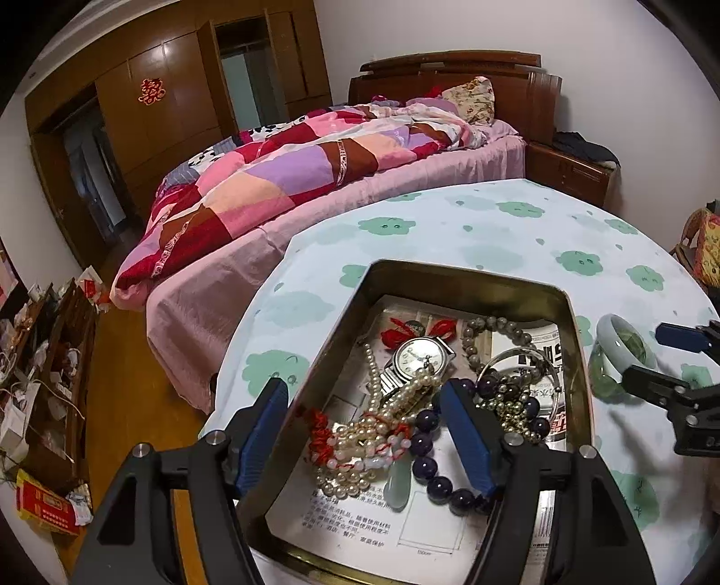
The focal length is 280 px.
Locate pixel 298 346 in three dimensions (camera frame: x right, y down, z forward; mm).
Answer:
(-49, 27, 205)

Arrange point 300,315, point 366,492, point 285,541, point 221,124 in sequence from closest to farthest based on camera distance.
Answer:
1. point 285,541
2. point 366,492
3. point 300,315
4. point 221,124

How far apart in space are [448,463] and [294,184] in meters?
0.803

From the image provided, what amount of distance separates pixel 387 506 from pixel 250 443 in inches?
3.52

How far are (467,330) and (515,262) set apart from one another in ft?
0.385

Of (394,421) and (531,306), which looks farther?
(531,306)

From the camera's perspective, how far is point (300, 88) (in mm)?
2412

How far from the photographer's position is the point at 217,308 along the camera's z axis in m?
0.684

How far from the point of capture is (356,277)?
25.7 centimetres

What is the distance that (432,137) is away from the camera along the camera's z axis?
102.7 centimetres

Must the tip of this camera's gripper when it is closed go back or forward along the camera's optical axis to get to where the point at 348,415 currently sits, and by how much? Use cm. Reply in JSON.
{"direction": "forward", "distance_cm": 3.0}

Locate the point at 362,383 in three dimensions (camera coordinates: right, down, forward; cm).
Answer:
(0.0, 4.8, 17.7)

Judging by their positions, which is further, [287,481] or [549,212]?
[549,212]

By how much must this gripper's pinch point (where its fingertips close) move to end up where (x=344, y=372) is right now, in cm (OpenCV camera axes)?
(-1.2, 0.7, 5.4)

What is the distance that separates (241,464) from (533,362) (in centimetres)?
18.7

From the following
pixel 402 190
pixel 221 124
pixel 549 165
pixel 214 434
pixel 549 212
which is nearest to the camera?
pixel 214 434

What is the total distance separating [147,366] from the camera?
40.99 inches

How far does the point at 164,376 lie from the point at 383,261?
125.4cm

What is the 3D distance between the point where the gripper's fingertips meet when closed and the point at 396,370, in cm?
4.6

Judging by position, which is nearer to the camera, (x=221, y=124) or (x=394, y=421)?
(x=394, y=421)

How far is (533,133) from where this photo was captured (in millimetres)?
1156

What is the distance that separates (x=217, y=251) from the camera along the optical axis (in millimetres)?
655

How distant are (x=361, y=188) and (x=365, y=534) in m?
0.881

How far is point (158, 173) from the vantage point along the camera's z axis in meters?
2.032

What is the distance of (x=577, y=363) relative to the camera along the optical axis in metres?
0.125

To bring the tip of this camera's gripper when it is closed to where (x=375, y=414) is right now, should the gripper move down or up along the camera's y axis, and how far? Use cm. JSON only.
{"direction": "down", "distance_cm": 2.1}

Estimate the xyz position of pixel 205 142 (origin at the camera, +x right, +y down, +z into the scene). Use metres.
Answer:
(-1.683, -1.798, 2.209)
